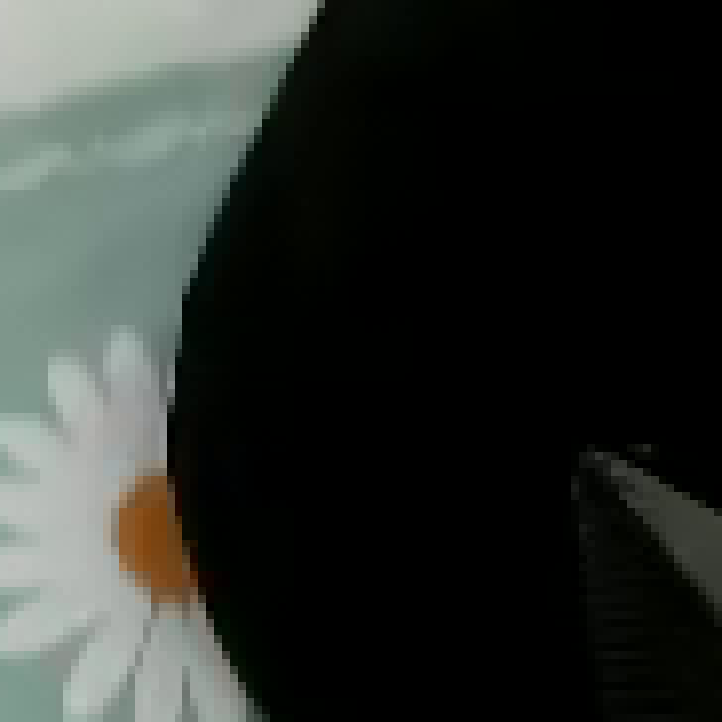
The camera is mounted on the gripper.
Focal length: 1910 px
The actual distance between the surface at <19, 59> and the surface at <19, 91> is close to one centimetre.
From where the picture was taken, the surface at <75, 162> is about fifty-three centimetres away.
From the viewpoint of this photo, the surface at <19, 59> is fifty-three centimetres away.
